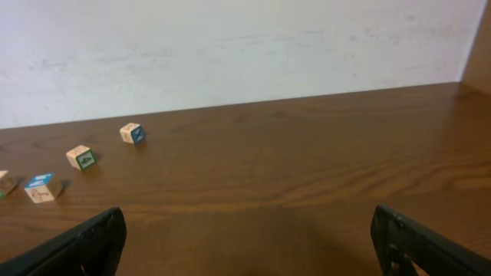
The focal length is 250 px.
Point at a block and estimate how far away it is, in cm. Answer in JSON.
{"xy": [43, 188], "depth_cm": 36.2}
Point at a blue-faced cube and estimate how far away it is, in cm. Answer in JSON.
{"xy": [132, 131], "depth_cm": 48.4}
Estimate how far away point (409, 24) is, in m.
0.549
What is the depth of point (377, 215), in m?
0.091
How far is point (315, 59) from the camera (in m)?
0.580
